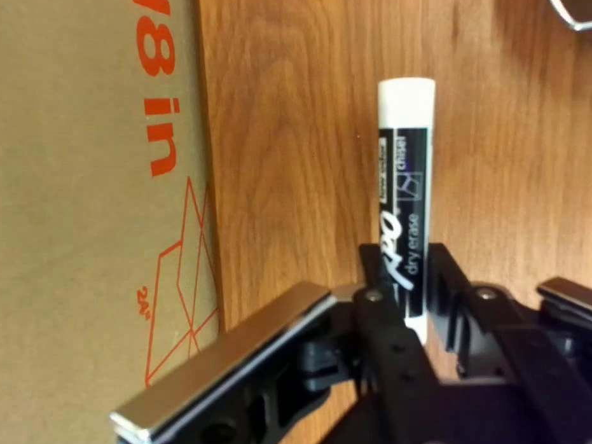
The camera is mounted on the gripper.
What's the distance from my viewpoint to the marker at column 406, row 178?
15 centimetres.
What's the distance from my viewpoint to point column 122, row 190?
Roughly 18 centimetres.
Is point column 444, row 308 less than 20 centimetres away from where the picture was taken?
Yes.
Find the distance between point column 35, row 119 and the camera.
Roughly 14 centimetres.
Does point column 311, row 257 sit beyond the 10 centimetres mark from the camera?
Yes.
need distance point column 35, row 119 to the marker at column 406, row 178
Straight line: 11 centimetres.
